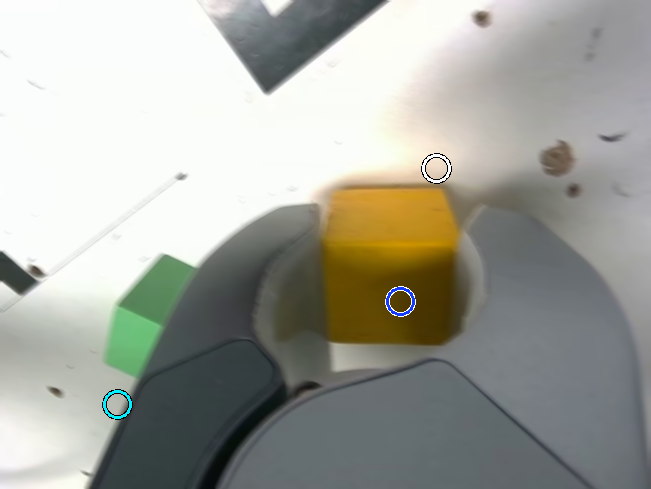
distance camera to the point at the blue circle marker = 120 millimetres
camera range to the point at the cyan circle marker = 267 millimetres
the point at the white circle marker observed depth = 155 millimetres
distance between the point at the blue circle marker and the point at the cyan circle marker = 235 millimetres
